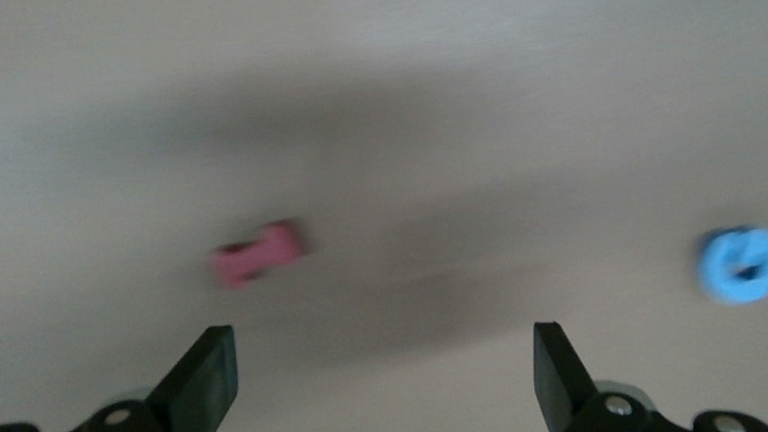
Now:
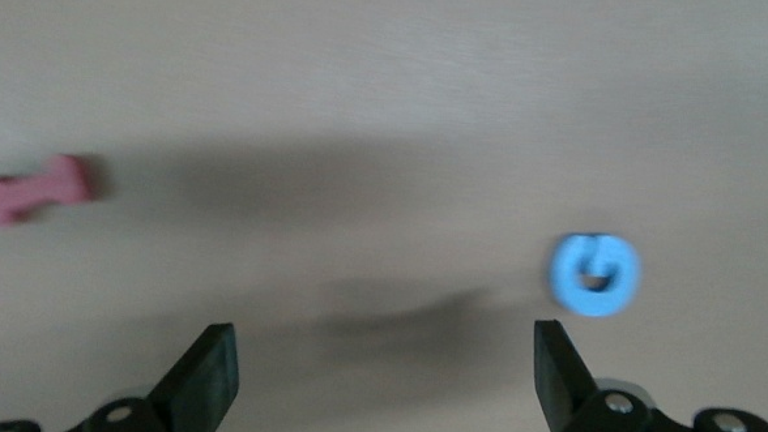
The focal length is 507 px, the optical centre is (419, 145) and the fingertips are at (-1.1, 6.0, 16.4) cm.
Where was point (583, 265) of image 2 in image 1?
[733, 257]
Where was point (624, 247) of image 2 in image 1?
out of view
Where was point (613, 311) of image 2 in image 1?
[763, 296]
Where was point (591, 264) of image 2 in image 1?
[741, 255]
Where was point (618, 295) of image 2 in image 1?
out of view
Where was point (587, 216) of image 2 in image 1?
[734, 209]
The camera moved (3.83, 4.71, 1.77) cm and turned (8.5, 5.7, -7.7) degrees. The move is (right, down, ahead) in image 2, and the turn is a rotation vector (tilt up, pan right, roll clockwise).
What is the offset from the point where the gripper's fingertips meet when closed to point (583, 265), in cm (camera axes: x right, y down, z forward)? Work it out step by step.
In image 1: (733, 257)
Lens distortion: small
Corrected for the turn = (733, 257) rotated by (-8.5, -5.7, 7.7) degrees = (658, 369)
Shift in y = 369 - 265 = 104 px
Pixels from centre = 369 - 145 = 224 px
Depth = (focal length × move down - pixels from centre × move ahead) / shift = (507 × 4.71 - 224 × 1.77) / 104 = (2387.97 - 396.48) / 104 = 1991.49 / 104 = 19.1 cm
Right of the camera = (x - centre x) × depth / focal length = (583 - 419) × 19.1 / 507 = 6.2 cm
Down from the camera = (y - centre y) × depth / focal length = (265 - 145) × 19.1 / 507 = 4.5 cm
From the fingertips = (right, down, depth) - fingertips = (6.2, 4.5, 19.1) - (-1.1, 6.0, 16.4) = (7.3, -1.5, 2.7) cm
Would the fingertips close on that exact spot? no
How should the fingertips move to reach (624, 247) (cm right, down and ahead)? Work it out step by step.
In image 1: out of view, so can't triangulate
Estimated depth ≈ 18.8 cm
Right of the camera = (x - centre x) × depth / focal length = (624 - 419) × 18.8 / 507 = 7.6 cm
Down from the camera = (y - centre y) × depth / focal length = (247 - 145) × 18.8 / 507 = 3.8 cm
From the fingertips = (right, down, depth) - fingertips = (7.6, 3.8, 18.8) - (-1.1, 6.0, 16.4) = (8.7, -2.2, 2.4) cm
Would the fingertips close on that exact spot? no
